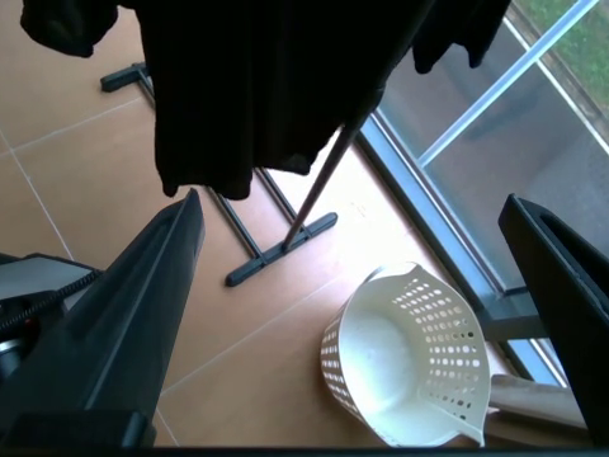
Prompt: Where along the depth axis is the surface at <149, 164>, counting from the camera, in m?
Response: 1.264 meters

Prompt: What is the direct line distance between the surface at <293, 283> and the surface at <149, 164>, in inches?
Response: 22.5 inches

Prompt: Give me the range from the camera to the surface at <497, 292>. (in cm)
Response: 130.1 centimeters

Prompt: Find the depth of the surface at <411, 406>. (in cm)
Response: 111.6 centimeters

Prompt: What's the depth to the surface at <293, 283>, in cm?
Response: 123.6 centimeters

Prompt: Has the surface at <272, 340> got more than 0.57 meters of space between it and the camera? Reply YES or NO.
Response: YES

